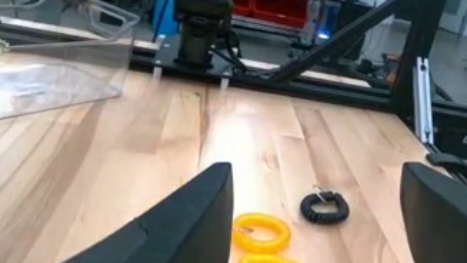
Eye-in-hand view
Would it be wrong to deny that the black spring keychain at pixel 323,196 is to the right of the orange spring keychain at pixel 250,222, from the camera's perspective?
Yes
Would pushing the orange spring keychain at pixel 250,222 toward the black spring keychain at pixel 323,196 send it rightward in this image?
Yes
